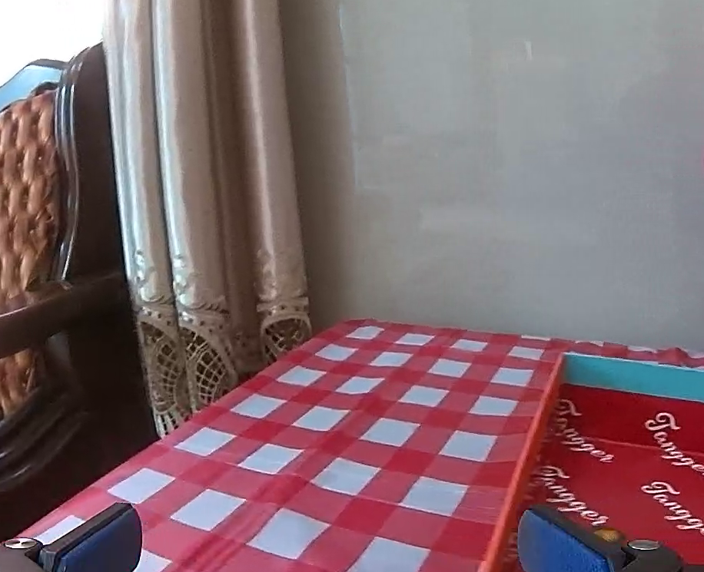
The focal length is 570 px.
[request] Estimate depth: pixel 414,106. I need it in meters.
[reply] 0.626
[request] Pixel 371,374 is how far from the camera in meters?
[reply] 0.496
[request] Is pixel 502,148 more in the foreground than pixel 684,528? (Y/N)
[reply] N
